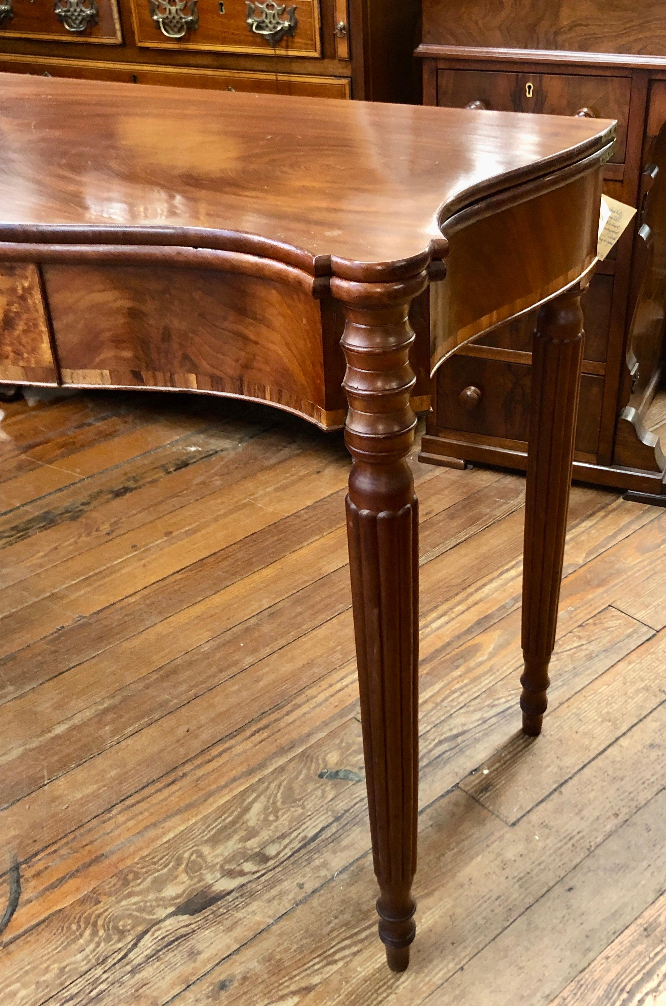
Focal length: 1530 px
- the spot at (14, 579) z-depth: 2.48 meters.
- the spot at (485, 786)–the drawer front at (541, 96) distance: 1.06 meters.
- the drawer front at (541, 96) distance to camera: 2.33 meters.
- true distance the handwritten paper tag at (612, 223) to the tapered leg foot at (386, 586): 0.61 meters.
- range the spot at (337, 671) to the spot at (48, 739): 0.42 meters.
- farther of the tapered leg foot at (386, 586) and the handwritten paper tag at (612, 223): The handwritten paper tag.
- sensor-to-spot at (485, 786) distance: 1.97 meters.
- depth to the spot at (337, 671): 2.19 meters.
